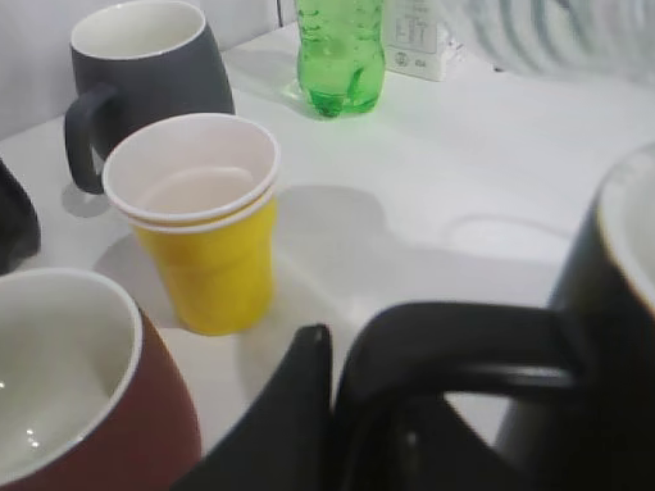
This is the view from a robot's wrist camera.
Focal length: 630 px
I'm checking: the bright green soda bottle near column 336, row 9 further than 20cm from the camera?
[A] Yes
[B] No
Answer: A
The dark grey mug near column 140, row 66 is further than the brown-red mug near column 27, row 431 by how much?
[A] 20.6cm
[B] 10.1cm
Answer: B
The handle near column 462, row 349 is how far from the camera?
[A] 8.1cm
[B] 4.0cm
Answer: A
